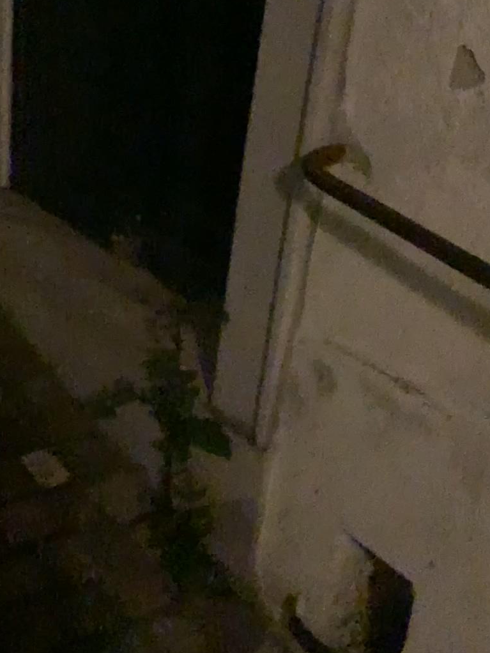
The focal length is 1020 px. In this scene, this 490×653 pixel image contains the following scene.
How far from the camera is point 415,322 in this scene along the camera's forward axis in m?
1.33

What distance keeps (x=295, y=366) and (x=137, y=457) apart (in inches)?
18.4

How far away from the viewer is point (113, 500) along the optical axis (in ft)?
5.89

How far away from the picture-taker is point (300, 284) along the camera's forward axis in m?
1.47

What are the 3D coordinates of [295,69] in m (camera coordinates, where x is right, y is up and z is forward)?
(0.07, 0.34, 1.37)

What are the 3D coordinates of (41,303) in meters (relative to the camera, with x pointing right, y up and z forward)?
(-0.40, 0.04, 1.99)

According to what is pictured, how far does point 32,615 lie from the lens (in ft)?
5.11

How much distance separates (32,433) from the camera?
1.89m

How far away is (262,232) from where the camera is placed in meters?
1.49

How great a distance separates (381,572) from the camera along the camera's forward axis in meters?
1.46

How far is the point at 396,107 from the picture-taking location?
1.28 m

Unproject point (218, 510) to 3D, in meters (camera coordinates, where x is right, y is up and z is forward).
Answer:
(-0.04, -0.30, 1.66)

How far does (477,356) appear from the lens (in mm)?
1276
